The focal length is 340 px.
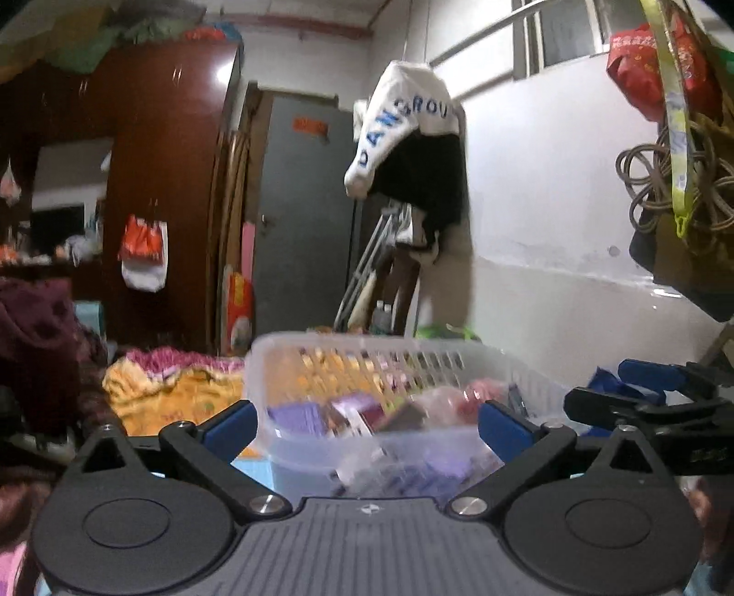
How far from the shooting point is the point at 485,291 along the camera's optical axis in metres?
1.167

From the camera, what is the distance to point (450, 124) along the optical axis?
123.0 centimetres

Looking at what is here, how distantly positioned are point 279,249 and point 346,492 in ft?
8.203

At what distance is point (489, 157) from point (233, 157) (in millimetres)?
1961

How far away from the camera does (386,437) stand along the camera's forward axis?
18.5cm

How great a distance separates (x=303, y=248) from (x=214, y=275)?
2.334 feet

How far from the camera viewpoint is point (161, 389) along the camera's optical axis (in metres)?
0.885

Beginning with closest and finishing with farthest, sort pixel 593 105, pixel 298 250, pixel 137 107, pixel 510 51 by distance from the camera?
pixel 593 105, pixel 510 51, pixel 137 107, pixel 298 250

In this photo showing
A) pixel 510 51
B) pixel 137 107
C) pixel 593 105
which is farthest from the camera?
pixel 137 107

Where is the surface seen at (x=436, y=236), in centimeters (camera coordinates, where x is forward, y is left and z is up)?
(133.8, -28.1, 36.3)

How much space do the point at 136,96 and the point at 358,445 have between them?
261.9 cm

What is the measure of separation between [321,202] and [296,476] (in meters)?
2.578

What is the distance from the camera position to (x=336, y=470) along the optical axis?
0.606 ft

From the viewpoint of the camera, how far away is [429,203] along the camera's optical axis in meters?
1.211

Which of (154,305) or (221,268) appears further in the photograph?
(221,268)

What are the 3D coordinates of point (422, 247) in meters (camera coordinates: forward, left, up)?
(1.368, -0.230, 0.322)

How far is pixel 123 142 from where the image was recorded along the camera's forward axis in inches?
63.13

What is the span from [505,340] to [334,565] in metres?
1.119

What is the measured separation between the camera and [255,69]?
7.169ft

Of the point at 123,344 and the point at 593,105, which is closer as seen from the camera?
the point at 593,105

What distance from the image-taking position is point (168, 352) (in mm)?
1053

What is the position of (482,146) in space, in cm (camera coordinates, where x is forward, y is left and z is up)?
(113.7, -44.7, 69.5)

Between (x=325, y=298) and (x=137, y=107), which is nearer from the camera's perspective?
(x=137, y=107)
